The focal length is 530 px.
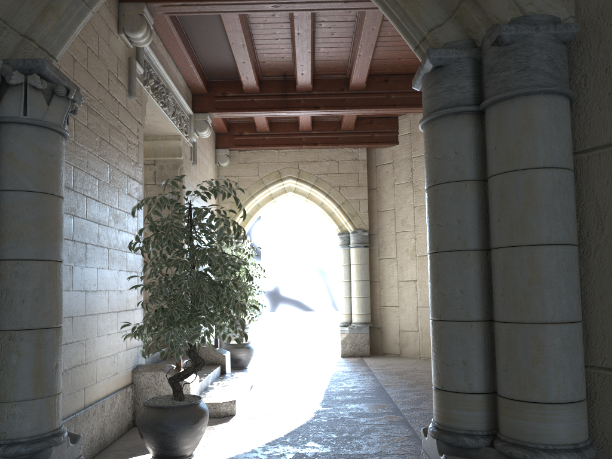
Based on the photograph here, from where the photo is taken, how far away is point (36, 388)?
176 cm

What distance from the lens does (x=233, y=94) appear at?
593 cm

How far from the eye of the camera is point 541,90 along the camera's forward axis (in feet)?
5.22

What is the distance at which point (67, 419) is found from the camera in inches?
107

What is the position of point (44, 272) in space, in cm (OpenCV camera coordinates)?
(-89, 6, 181)

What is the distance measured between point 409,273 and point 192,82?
3693 millimetres

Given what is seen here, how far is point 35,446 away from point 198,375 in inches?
117

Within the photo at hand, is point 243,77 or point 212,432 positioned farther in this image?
point 243,77

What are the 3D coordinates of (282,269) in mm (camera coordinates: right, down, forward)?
(-414, 265, 9292)

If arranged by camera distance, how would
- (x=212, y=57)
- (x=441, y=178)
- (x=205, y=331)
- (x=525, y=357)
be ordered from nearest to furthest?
(x=525, y=357) < (x=441, y=178) < (x=205, y=331) < (x=212, y=57)

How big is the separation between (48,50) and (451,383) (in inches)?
71.2

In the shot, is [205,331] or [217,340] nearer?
[205,331]

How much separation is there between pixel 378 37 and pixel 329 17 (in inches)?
18.3

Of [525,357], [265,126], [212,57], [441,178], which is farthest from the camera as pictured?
[265,126]

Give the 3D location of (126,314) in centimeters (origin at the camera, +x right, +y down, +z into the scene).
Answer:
(-125, 42, 368)

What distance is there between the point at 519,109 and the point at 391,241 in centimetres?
584

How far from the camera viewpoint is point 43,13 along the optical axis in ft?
5.99

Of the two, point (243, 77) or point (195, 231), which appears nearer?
point (195, 231)

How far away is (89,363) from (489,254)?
235 centimetres

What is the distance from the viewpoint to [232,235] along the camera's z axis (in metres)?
7.42

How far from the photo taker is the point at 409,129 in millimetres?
7274

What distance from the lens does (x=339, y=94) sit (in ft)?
19.4

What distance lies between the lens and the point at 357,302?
736 centimetres
